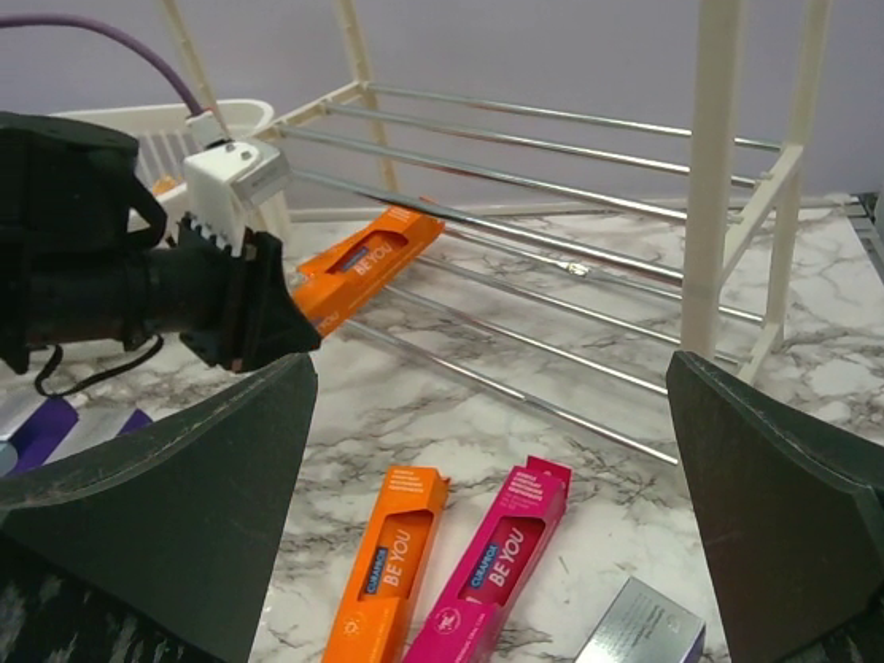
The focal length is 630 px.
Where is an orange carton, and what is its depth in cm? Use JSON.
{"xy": [379, 598], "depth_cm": 38.3}
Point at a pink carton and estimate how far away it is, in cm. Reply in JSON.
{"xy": [465, 624], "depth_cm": 35.9}
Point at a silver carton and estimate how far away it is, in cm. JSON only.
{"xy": [644, 630], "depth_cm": 33.8}
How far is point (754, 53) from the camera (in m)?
0.664
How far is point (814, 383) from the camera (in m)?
0.516
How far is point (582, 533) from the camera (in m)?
0.434
